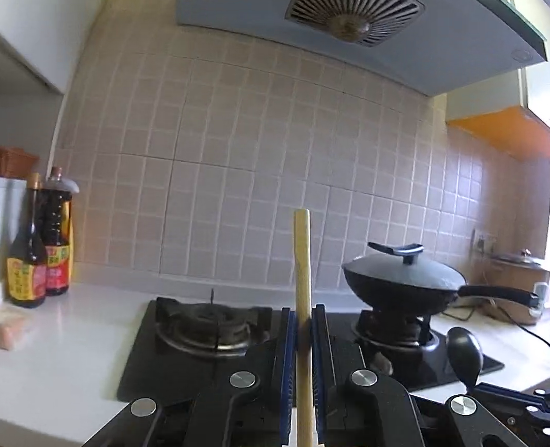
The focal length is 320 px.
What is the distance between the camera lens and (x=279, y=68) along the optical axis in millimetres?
862

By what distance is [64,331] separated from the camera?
455 mm

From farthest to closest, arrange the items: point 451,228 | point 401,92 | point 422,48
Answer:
point 451,228 → point 401,92 → point 422,48

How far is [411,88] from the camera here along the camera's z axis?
3.202 ft

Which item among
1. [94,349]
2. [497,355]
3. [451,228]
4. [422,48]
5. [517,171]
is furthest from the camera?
[517,171]

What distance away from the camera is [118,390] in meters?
0.334

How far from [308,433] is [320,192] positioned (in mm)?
838

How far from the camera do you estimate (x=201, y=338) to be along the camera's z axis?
1.727 feet

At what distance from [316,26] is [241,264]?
27.73 inches

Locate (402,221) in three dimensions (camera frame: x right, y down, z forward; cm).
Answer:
(42.1, -1.0, 99.5)

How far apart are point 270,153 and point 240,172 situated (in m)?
0.100

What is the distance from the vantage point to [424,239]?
102.4 cm

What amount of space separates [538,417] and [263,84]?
0.924 meters

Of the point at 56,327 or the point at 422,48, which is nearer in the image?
the point at 56,327

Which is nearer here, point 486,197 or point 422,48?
point 422,48

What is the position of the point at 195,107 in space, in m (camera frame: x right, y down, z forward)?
(-0.223, -0.318, 0.813)

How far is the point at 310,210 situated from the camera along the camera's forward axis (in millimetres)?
914

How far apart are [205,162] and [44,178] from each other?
43.9cm

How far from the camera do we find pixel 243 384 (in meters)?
0.076

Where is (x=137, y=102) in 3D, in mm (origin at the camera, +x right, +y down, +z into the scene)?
(-383, -334, 772)

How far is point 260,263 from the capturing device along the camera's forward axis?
0.886 meters

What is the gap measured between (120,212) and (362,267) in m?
0.632

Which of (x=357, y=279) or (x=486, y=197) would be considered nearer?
(x=357, y=279)
